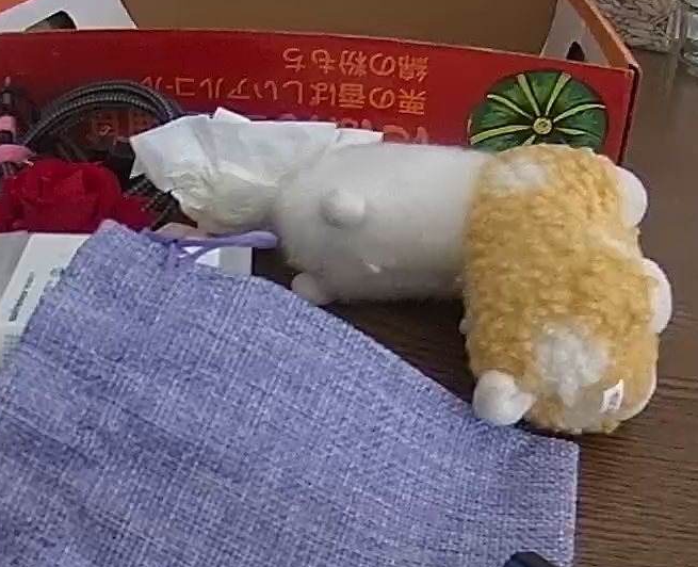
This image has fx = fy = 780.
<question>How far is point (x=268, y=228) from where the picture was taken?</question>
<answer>27.0 cm</answer>
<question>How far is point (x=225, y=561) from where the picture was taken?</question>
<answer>15.9 cm</answer>
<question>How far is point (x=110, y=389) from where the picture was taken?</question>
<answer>16.3 cm</answer>
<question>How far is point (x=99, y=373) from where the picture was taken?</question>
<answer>16.4 cm</answer>
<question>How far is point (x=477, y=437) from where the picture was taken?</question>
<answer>20.3 cm</answer>
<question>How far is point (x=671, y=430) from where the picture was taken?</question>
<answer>22.5 cm</answer>
